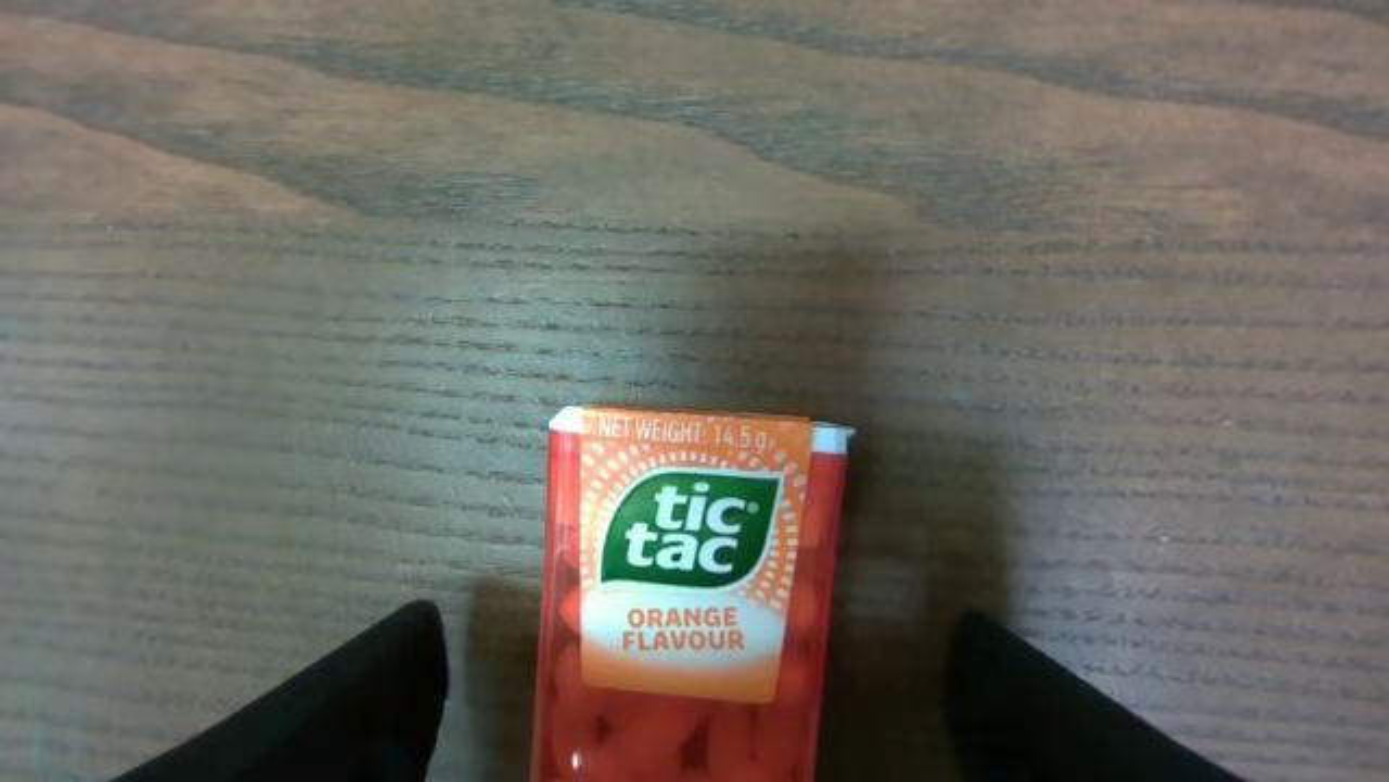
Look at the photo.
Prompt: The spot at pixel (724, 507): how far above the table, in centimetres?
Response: 2.1

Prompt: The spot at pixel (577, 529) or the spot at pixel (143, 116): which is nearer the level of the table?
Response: spot at pixel (143, 116)

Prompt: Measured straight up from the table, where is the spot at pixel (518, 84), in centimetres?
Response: 0.0

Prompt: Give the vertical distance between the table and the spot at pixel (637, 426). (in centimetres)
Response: 2.1

